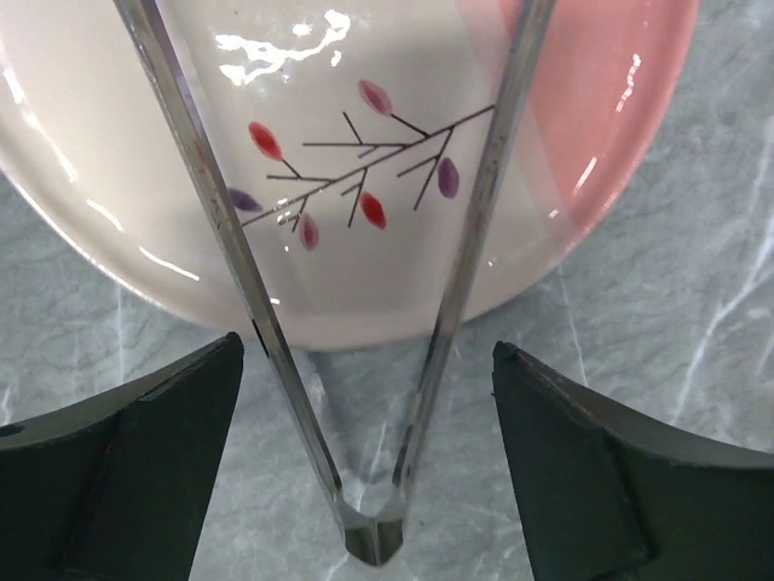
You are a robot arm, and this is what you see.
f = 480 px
How far left or right of the fingertips is the plate at pixel <605, 145>?
1. right 0.076 m
2. left 0.076 m
=> 1
Tell me how far into the scene the plate at pixel <605, 145> sits, measured from the camera.
1. 0.235 m
2. 0.150 m
=> 2
